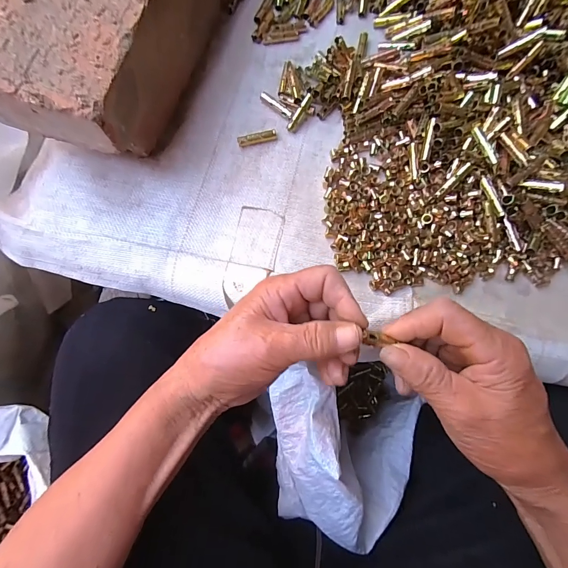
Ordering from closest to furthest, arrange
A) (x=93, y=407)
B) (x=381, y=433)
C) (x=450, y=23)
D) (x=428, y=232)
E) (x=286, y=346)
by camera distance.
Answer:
1. (x=286, y=346)
2. (x=93, y=407)
3. (x=428, y=232)
4. (x=450, y=23)
5. (x=381, y=433)

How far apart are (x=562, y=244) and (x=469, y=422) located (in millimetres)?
217

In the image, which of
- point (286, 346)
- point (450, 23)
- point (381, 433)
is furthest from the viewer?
point (381, 433)

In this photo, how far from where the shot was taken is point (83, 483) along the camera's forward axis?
208mm

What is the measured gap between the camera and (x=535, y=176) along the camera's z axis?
0.299m

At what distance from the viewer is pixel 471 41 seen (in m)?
0.332

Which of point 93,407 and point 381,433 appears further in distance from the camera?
point 381,433

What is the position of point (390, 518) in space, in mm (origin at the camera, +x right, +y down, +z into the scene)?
(124, 274, 384)

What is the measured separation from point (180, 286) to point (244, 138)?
0.531 feet

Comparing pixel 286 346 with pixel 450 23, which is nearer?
pixel 286 346

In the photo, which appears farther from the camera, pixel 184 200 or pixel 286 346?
pixel 184 200

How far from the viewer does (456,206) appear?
12.10 inches

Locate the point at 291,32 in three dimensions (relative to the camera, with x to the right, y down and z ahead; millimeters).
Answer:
(8, -280, 366)

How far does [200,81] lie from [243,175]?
120 mm

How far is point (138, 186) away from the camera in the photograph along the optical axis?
1.058 ft

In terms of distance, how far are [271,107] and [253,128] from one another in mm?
30

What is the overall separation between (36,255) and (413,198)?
36.8 cm

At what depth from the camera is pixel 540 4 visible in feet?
1.031

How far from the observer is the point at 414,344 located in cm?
20.3

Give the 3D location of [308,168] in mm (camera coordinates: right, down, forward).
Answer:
(25, -118, 336)

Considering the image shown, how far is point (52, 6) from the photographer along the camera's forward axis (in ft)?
0.801

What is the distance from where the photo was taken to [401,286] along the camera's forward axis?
29.8 cm

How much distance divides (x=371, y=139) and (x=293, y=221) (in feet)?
0.399
